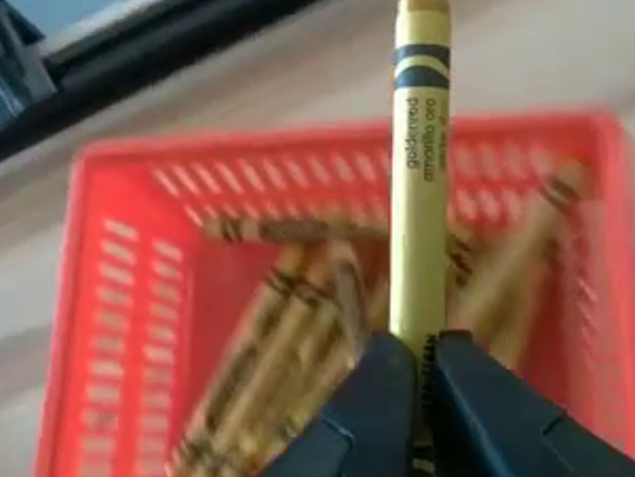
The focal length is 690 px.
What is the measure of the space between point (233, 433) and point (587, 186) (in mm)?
129

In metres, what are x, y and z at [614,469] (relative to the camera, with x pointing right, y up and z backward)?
(0.028, -0.022, -0.062)

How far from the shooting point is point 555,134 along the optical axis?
173mm

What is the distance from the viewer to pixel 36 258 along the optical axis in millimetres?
261

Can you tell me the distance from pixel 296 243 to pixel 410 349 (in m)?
0.133

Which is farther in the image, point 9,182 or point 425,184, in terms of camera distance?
point 9,182

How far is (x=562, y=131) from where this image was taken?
6.78 inches

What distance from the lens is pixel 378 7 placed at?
26.0 cm

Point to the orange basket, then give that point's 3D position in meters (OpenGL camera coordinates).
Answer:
(112, 275), at (-0.060, -0.011, -0.204)

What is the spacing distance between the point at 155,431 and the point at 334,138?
0.355ft

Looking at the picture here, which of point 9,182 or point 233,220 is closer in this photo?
point 233,220

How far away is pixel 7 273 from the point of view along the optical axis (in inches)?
10.33

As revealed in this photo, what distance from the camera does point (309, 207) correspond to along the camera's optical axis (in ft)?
0.721

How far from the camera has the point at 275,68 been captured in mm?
262

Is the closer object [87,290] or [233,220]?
[87,290]

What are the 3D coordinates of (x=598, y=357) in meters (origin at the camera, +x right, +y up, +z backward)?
(0.074, -0.031, -0.175)

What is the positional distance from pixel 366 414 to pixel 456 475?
14 mm

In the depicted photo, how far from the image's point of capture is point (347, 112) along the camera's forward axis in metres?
0.250
